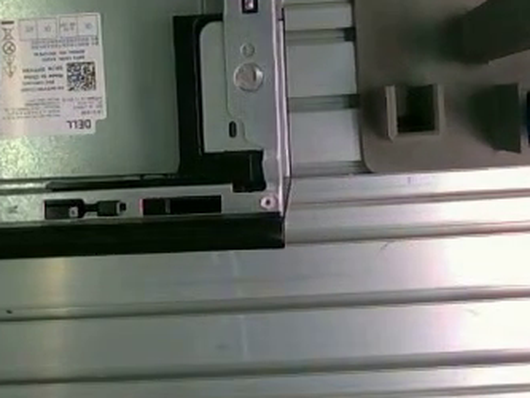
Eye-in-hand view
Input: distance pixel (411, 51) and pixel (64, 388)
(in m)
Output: Approx. 0.293 meters
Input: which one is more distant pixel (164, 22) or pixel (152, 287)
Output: Pixel (152, 287)
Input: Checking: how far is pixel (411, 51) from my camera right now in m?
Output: Approx. 0.359 meters
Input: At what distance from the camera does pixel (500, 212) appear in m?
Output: Approx. 0.374 meters
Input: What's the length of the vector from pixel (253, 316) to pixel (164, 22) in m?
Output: Approx. 0.220 meters
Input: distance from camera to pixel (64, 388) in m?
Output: Approx. 0.401 meters
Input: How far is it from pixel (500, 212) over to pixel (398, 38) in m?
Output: Approx. 0.120 meters
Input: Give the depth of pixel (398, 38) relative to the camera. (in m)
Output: Approx. 0.359 meters
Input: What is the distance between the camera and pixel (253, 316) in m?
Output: Approx. 0.389 meters
